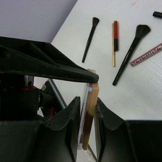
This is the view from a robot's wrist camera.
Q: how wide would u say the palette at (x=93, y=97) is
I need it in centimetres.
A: 1.1 cm wide.
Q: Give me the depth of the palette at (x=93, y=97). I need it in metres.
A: Around 0.114 m.
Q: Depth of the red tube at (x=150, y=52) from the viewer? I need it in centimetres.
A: It's about 33.9 cm away.
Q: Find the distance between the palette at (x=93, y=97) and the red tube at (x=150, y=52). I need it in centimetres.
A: Roughly 28.8 cm.
